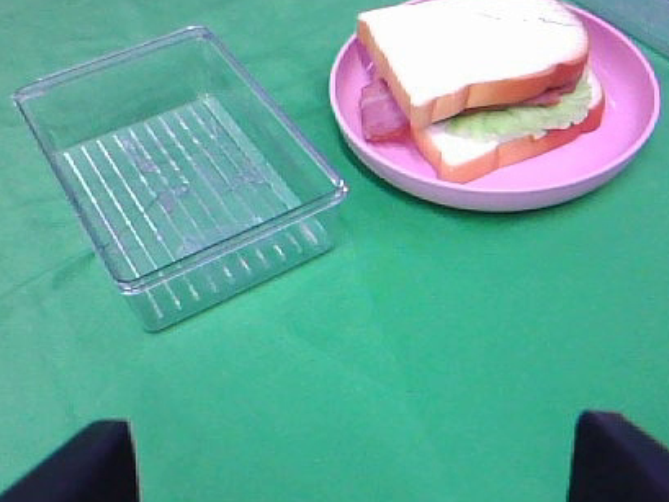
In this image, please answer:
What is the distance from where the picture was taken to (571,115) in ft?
1.667

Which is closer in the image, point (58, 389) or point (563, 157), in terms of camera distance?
point (58, 389)

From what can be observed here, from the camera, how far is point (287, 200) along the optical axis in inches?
19.74

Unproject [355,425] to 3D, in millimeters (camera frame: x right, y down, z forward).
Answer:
(11, 87, 398)

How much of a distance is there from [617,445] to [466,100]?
1.332 feet

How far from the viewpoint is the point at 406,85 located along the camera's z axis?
485mm

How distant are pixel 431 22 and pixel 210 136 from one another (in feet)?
0.536

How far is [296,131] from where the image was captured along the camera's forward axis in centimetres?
47.4

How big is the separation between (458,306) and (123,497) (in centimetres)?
34.6

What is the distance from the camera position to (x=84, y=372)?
0.426 meters

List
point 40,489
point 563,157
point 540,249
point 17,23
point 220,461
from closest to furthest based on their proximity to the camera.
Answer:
point 40,489, point 220,461, point 540,249, point 563,157, point 17,23

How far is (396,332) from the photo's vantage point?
0.433 m

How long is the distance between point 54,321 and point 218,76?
0.654ft

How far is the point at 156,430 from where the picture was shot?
1.316ft

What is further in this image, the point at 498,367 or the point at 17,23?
the point at 17,23

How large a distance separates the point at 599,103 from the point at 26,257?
0.367 metres

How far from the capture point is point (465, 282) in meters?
0.455

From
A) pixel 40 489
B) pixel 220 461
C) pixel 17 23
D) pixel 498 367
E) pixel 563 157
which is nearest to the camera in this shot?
pixel 40 489

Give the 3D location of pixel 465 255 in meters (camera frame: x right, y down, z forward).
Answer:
(0.076, 0.003, 0.467)

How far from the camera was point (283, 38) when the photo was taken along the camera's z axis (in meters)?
0.618

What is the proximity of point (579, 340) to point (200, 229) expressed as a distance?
0.228 meters

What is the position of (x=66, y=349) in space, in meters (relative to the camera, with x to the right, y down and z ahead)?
(-0.143, 0.053, 0.436)
